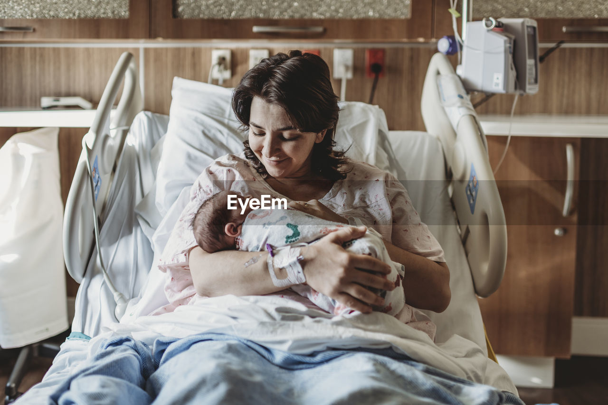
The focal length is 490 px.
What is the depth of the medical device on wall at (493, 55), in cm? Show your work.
Opposite edges: (462, 55), (538, 55)
True size ~ 26.3 cm
Apparent size = 538 - 462 = 76 px
Depth = focal length * true size / apparent size = 490 * 26.3 / 76 = 169.6 cm
